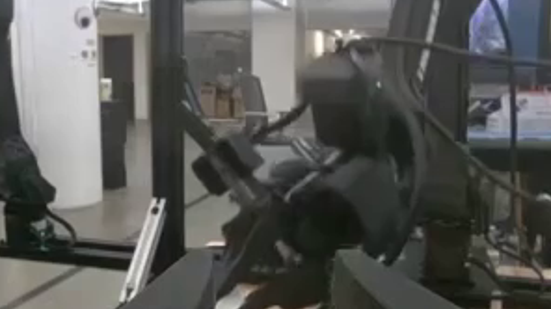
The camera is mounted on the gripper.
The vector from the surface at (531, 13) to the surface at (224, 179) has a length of 0.824m.
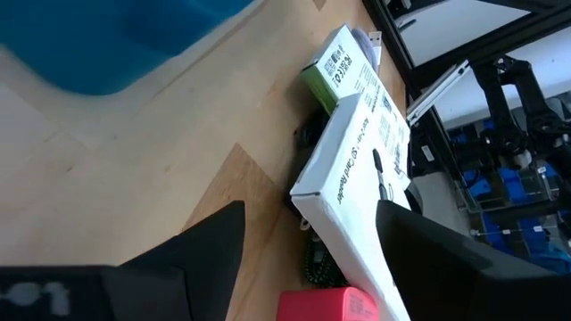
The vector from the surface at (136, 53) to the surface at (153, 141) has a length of 0.050m.
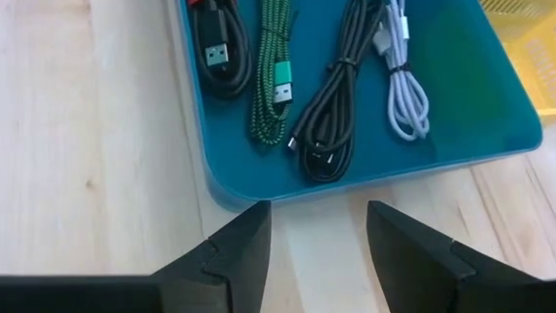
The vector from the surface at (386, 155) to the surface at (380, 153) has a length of 0.005m.
